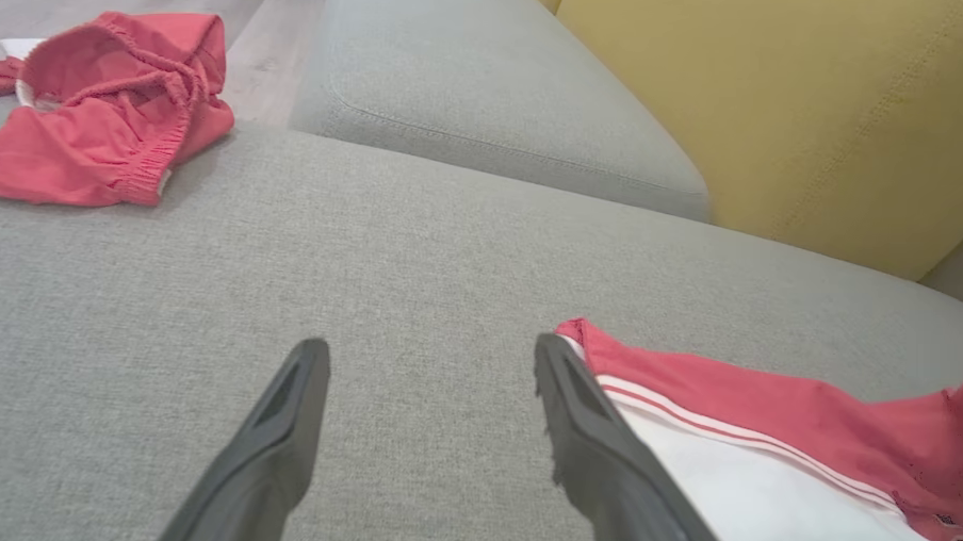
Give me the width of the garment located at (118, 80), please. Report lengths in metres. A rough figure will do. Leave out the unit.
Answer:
0.14
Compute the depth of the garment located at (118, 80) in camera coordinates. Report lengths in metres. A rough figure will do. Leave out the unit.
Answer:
0.30
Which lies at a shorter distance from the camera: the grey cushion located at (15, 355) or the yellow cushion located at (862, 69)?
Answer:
grey cushion
